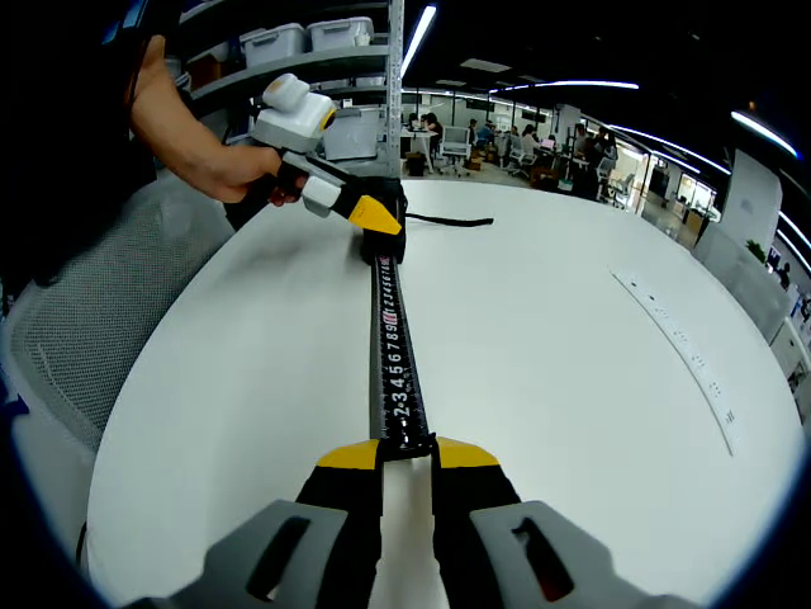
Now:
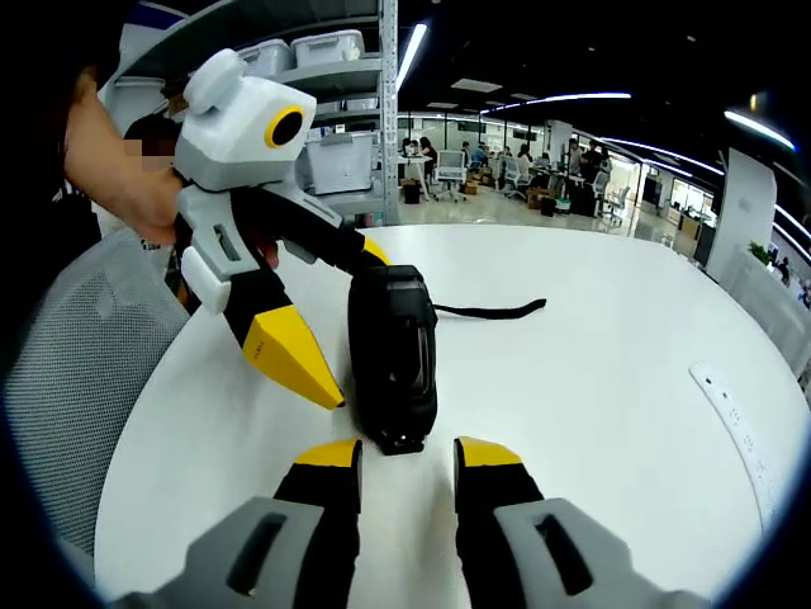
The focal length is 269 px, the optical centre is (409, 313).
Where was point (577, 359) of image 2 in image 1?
[506, 249]
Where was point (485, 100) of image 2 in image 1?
[495, 80]
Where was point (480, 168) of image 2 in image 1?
[486, 145]
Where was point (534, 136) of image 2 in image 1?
[543, 118]
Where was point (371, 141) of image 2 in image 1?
[378, 115]
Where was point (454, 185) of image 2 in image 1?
[458, 161]
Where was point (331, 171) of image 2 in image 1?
[340, 140]
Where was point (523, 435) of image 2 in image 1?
[456, 273]
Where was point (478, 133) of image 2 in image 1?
[486, 112]
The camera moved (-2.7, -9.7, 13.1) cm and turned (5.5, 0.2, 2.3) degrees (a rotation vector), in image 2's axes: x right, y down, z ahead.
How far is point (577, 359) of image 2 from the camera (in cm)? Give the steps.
In image 1: (506, 249)
Lens distortion: too large to triangulate
Depth by eye ≈ 20.2 cm
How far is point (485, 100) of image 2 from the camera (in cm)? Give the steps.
In image 1: (495, 80)
Lens distortion: too large to triangulate
Depth by eye ≈ 451.3 cm
